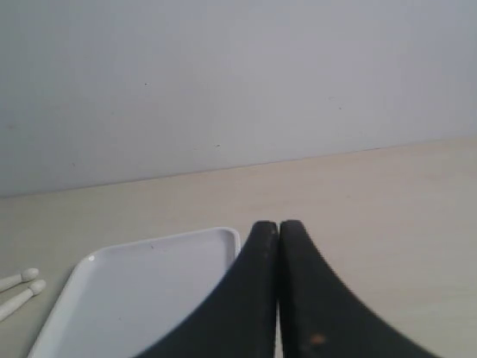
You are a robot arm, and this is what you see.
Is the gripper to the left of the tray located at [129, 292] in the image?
Nope
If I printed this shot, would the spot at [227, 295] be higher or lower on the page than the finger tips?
Lower
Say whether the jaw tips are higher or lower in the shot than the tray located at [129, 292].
Higher
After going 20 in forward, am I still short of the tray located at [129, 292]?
Nope
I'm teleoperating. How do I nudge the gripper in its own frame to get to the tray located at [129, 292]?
Left: 5.9 in, down: 9.4 in and forward: 10.4 in
